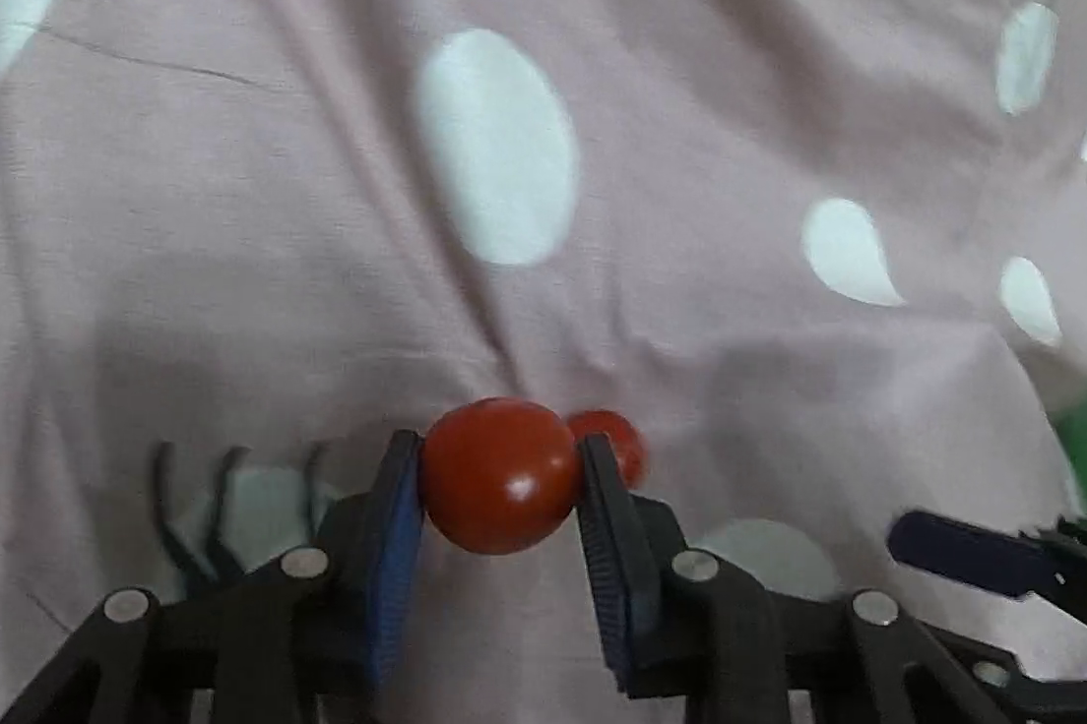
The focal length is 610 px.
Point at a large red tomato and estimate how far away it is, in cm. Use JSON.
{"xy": [499, 473], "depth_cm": 10.3}
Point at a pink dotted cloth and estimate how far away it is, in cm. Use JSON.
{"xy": [310, 149], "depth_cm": 15.8}
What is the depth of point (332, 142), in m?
0.16
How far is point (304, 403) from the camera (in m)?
0.15
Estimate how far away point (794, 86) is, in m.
0.23
